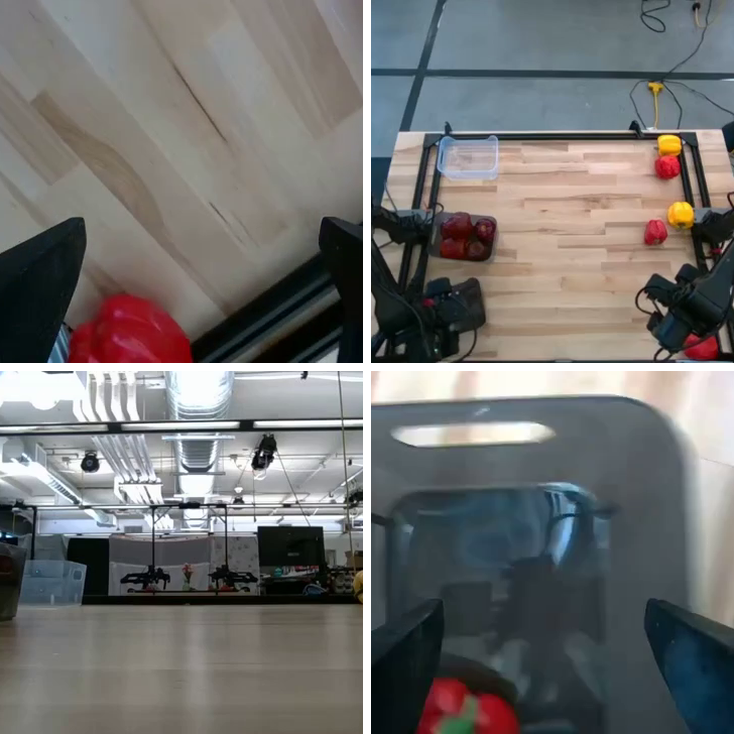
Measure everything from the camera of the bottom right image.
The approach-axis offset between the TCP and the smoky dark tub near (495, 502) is 8.6 cm.
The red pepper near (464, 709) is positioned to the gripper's left.
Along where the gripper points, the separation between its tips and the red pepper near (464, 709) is 2.9 cm.
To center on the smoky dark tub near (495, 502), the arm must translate left.
